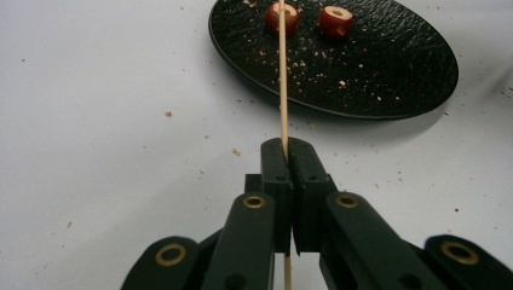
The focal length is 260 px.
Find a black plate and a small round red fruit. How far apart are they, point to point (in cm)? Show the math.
Black plate: pixel (380, 75), depth: about 21.2 cm
Small round red fruit: pixel (335, 17), depth: about 22.5 cm
Offset in the image plane: about 6.3 cm
Depth offset = 22.5 - 21.2 = 1.3 cm
Distance = sqrt(offset in the image plane^2 + depth offset^2) = sqrt(6.3^2 + 1.3^2) = 6.4 cm
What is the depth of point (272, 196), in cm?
7.8
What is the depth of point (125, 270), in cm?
11.9
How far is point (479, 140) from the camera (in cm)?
19.3
